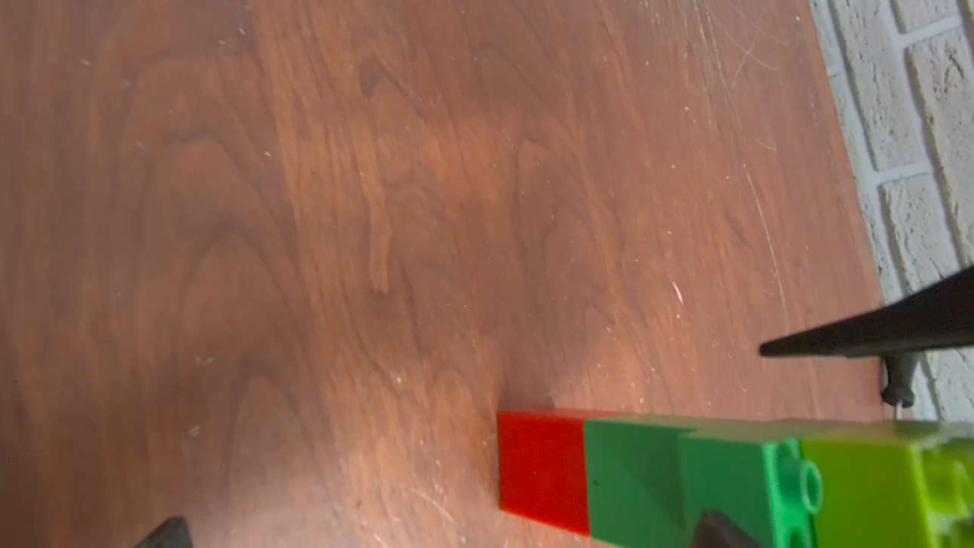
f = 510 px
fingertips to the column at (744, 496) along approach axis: 0.8 cm.
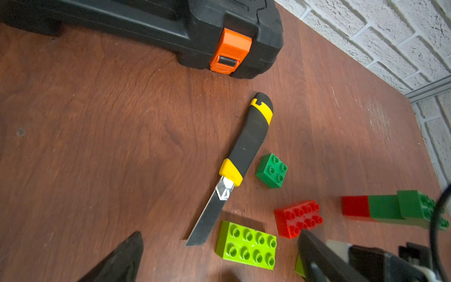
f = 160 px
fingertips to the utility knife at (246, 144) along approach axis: 11.9 cm.
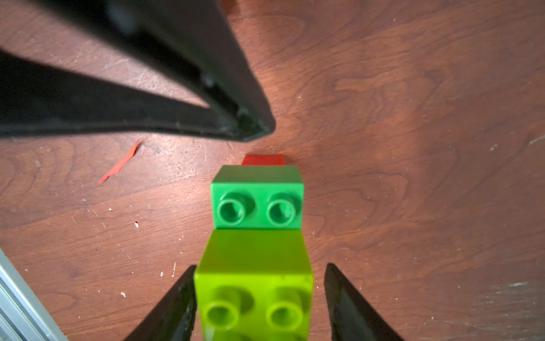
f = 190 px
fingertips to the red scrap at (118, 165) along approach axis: 8.7 cm.
